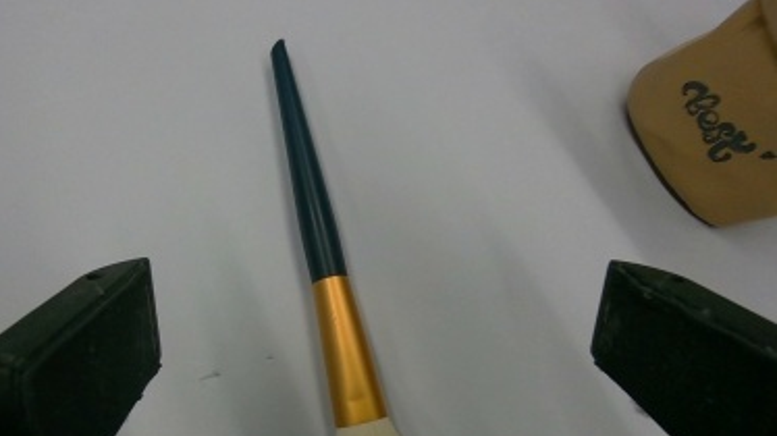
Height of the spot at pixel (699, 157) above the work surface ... 0.022 m
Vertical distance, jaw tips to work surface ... 0.046 m
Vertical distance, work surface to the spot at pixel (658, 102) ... 0.020 m
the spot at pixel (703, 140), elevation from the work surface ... 0.027 m
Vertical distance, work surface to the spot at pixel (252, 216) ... 0.000 m
